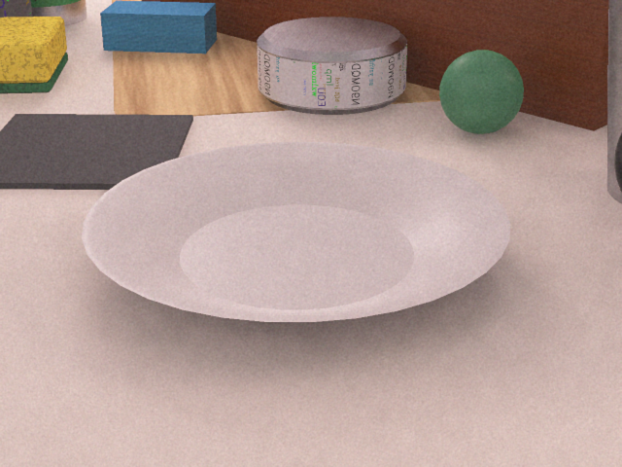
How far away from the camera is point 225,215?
0.444m

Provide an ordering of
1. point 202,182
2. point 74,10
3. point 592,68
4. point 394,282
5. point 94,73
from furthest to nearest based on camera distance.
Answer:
point 74,10
point 94,73
point 592,68
point 202,182
point 394,282

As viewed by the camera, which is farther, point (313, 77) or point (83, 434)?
point (313, 77)

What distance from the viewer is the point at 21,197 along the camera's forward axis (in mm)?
473

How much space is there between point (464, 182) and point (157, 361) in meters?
0.158

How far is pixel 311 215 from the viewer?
0.444m

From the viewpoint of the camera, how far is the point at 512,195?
1.552 feet

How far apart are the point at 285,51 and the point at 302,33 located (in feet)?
0.105

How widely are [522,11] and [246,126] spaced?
15.8cm

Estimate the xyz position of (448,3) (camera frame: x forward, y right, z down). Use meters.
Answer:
(0.586, 0.077, -0.128)

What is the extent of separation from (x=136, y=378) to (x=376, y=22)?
1.102 ft

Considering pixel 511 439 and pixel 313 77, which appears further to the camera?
pixel 313 77

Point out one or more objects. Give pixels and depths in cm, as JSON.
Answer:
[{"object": "can", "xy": [331, 65], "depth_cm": 55.6}, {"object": "ball", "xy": [481, 91], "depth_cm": 51.8}]

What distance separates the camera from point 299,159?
18.54 inches

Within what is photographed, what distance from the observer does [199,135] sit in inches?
21.45

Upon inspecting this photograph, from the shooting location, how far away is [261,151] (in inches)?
18.62

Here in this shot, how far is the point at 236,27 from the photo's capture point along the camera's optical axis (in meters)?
0.716

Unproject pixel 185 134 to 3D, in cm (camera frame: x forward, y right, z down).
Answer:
(53.8, -6.5, -5.1)
